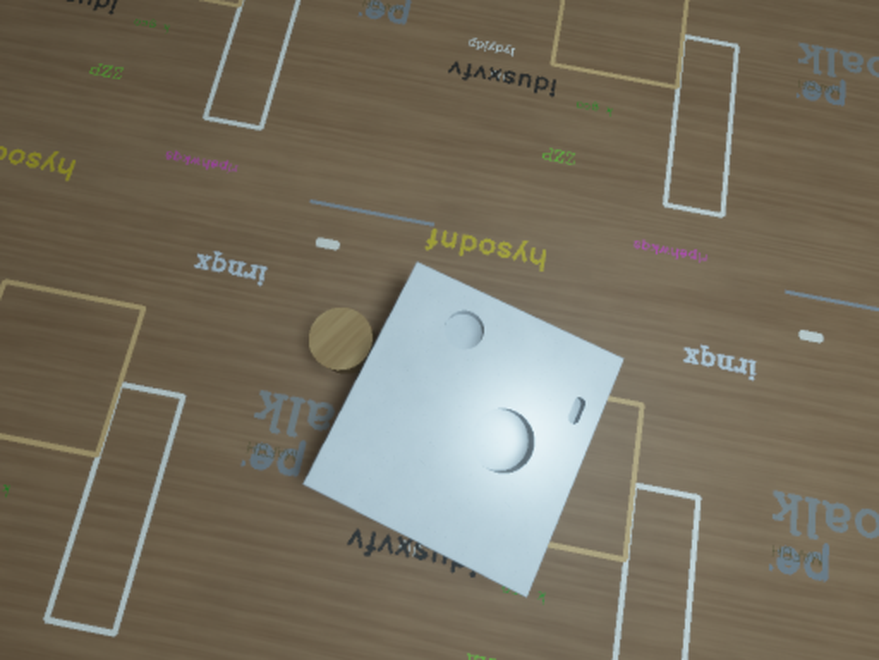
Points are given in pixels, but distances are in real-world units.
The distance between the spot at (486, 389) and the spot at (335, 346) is 10 centimeters.
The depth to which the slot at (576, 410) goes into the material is 1 centimeter.
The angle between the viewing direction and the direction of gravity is 11 degrees.
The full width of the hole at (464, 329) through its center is 2 centimeters.
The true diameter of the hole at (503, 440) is 4 centimeters.
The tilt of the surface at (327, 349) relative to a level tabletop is 0 degrees.
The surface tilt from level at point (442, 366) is 0 degrees.
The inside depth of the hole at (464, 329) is 1 centimeter.
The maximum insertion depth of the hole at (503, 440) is 2 centimeters.
